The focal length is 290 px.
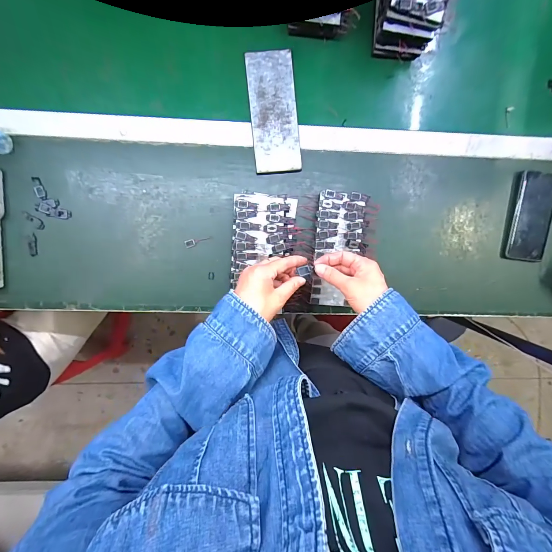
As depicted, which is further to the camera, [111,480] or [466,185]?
[466,185]

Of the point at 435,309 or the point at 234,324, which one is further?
the point at 435,309

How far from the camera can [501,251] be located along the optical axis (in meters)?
0.560

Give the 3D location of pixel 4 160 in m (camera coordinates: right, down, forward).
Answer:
(-0.457, -0.195, 0.496)

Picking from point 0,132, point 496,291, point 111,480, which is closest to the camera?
point 111,480

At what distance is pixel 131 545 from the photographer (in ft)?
0.539

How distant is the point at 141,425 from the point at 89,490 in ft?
0.214

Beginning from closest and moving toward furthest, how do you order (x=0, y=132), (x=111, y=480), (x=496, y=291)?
(x=111, y=480) < (x=0, y=132) < (x=496, y=291)

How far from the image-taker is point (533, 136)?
1.786ft

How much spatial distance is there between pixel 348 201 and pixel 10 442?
1.625 meters

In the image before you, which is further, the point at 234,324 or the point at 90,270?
the point at 90,270

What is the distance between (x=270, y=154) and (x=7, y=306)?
0.535 m

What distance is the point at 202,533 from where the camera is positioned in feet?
0.534

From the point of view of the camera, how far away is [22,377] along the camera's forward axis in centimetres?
67.6

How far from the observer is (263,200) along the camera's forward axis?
0.497 m

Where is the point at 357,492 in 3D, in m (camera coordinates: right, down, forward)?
(0.059, 0.157, 0.214)

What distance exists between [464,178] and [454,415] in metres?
0.428

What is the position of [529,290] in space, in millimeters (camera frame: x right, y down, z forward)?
(489, 28, 568)

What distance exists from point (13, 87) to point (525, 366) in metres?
1.904

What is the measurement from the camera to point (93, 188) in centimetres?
50.5

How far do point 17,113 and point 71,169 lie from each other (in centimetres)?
12.7

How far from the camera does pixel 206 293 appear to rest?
21.34 inches

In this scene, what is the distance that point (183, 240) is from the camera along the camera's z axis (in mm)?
532
